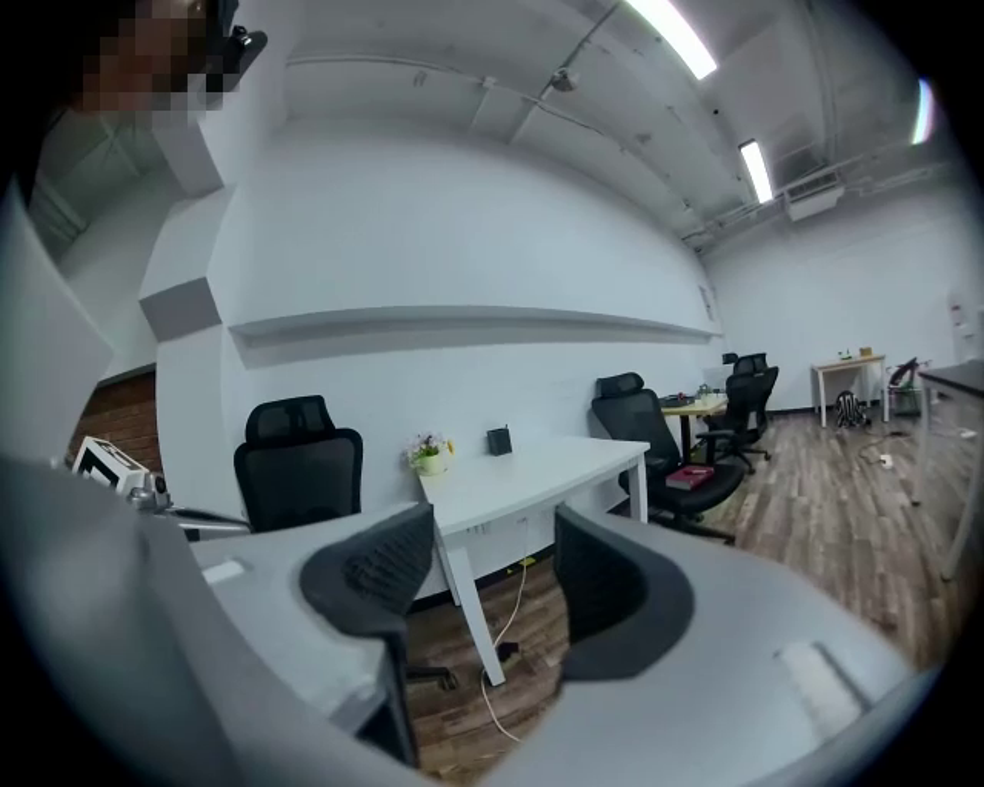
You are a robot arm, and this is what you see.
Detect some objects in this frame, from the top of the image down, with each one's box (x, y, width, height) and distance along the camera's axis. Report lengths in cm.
- black office chair: [592, 374, 152, 170]; 139.7 cm
- wooden desk: [661, 395, 66, 65]; 133.3 cm
- potted flower plant: [406, 433, 48, 44]; 92.5 cm
- wooden desk: [420, 437, 230, 249]; 65.7 cm
- red book: [666, 466, 49, 24]; 89.8 cm

